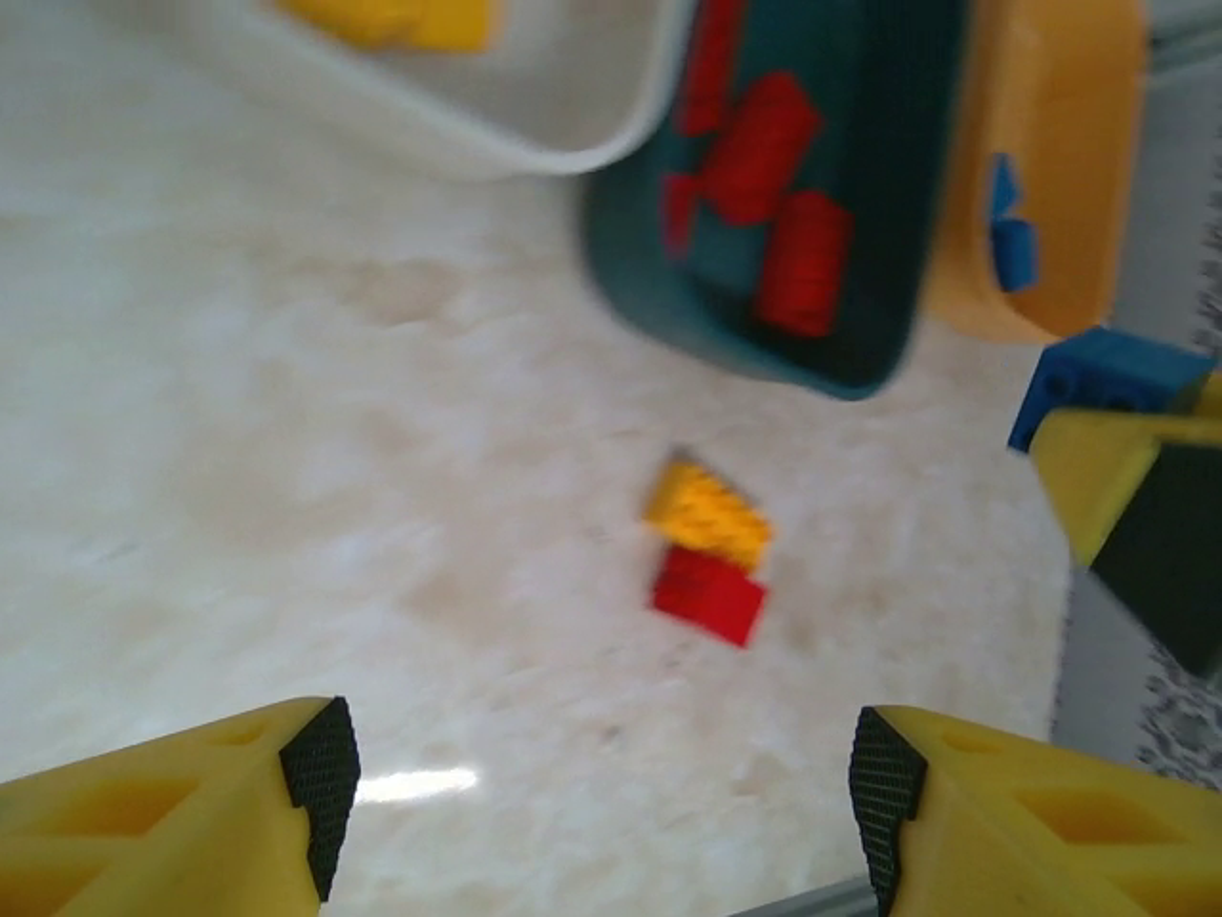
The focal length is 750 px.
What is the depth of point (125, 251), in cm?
22.2
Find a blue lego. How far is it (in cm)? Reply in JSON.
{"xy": [1016, 243], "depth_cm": 45.6}
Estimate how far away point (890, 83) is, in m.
0.379
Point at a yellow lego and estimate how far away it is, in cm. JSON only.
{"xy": [694, 511], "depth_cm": 33.7}
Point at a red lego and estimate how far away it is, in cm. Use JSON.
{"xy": [701, 591], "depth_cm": 33.1}
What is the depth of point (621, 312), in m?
0.314
